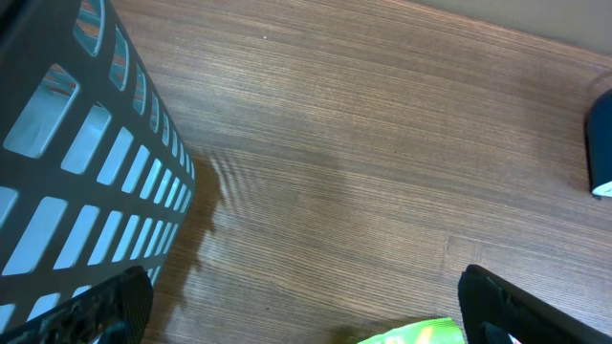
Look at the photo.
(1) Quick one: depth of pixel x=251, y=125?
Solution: Pixel x=251, y=125 sits 0.348 m from the camera.
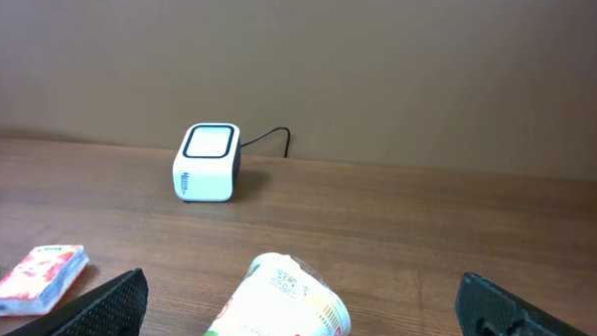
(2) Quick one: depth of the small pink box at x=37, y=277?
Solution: The small pink box at x=37, y=277 sits 0.310 m from the camera.
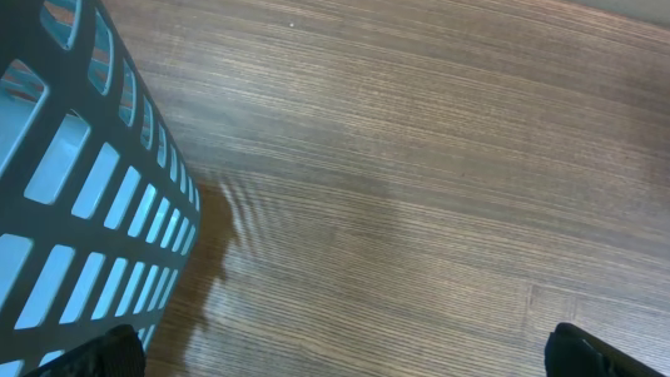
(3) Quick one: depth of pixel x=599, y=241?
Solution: Pixel x=599, y=241 sits 0.332 m from the camera.
